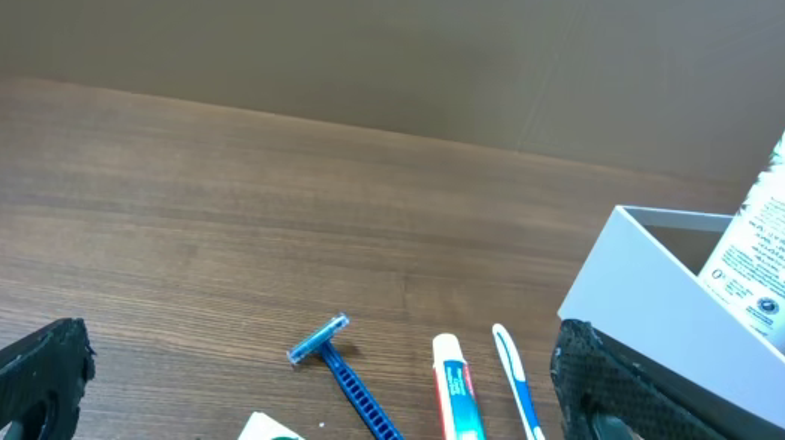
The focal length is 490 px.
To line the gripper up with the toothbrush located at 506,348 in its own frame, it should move 12.1 centimetres to the right and 17.2 centimetres down.
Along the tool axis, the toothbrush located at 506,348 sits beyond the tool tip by 16.5 centimetres.
